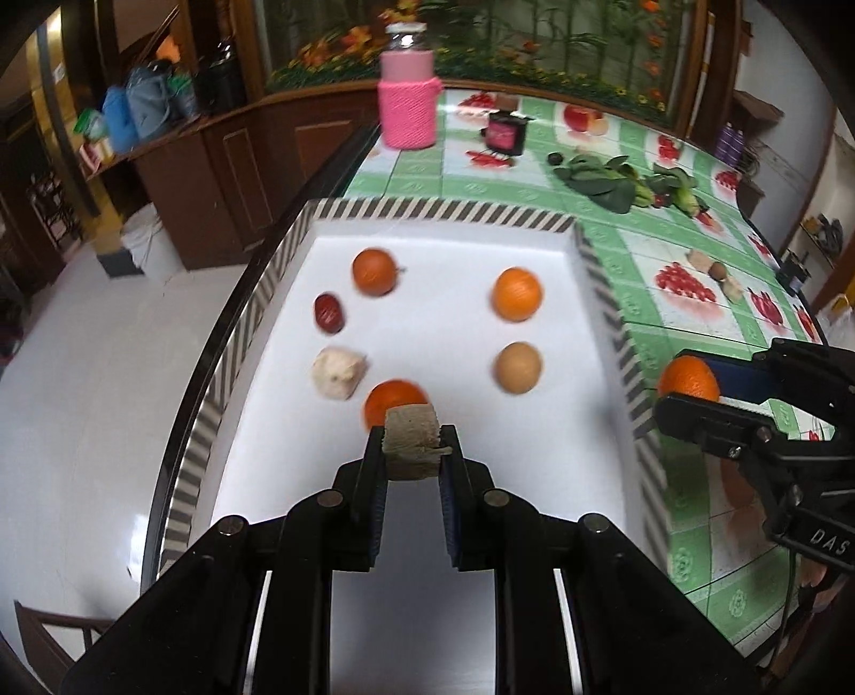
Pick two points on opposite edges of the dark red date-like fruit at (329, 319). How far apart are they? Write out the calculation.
Physical span ≈ 2.7 cm
Opposite edges: (324, 293), (333, 334)
Span in pixels = √((333 − 324)² + (334 − 293)²) = 42 px
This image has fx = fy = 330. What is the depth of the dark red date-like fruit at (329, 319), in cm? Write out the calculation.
Depth = focal length × physical span ÷ span in pixels = 330 × 2.7 ÷ 42 = 21.2 cm
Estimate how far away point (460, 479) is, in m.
0.088
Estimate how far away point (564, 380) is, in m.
0.183
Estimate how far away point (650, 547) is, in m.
0.102
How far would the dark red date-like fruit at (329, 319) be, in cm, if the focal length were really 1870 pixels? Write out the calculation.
Depth = focal length × physical span ÷ span in pixels = 1870 × 2.7 ÷ 42 = 120.2 cm
